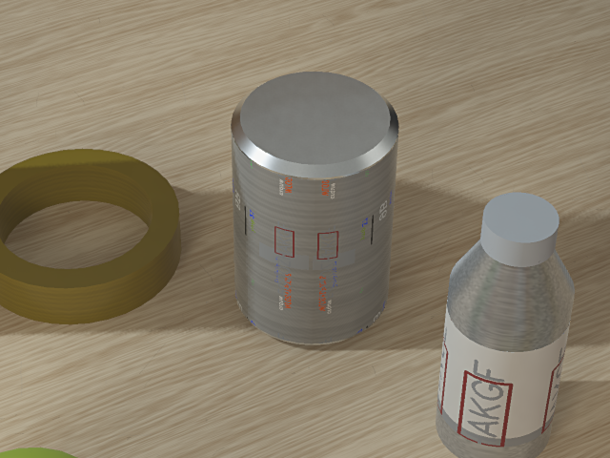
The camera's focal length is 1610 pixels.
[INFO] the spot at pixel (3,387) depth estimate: 732 mm
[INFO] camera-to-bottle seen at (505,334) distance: 644 mm
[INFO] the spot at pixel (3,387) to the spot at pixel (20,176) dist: 123 mm
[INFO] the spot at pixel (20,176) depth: 805 mm
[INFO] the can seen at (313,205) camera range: 690 mm
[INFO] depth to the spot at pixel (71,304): 753 mm
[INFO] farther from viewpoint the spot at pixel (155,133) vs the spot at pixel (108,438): the spot at pixel (155,133)
